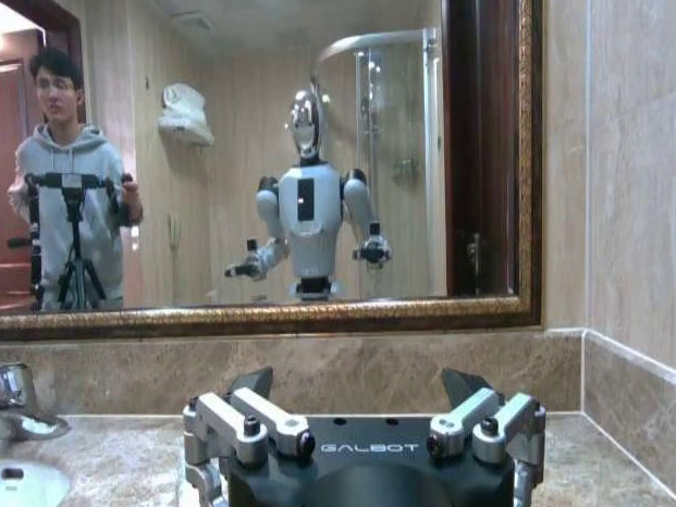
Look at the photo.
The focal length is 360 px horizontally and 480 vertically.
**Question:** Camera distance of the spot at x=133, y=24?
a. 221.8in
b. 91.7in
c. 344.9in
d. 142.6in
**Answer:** b.

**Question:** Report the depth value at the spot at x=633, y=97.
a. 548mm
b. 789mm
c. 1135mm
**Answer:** a.

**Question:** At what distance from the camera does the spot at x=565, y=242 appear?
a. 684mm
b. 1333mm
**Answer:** a.

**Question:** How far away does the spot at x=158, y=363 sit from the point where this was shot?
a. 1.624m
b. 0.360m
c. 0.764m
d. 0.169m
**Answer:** c.

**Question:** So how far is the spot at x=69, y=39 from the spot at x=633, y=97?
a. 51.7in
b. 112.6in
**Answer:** b.

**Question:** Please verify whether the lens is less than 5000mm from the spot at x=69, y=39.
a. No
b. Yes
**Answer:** b.

